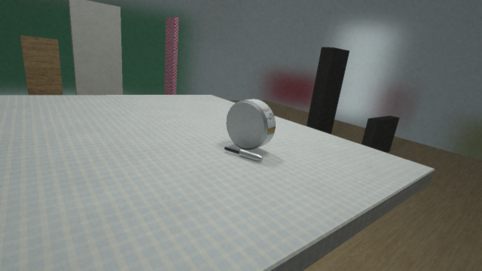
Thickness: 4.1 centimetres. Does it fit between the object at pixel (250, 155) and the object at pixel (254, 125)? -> no
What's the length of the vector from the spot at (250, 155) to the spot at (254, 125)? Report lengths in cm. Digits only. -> 5.2
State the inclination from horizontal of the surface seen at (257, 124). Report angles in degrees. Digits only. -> 90
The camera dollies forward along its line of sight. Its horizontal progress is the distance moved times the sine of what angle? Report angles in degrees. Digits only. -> 73
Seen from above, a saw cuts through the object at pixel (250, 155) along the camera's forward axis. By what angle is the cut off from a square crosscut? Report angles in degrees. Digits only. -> 29
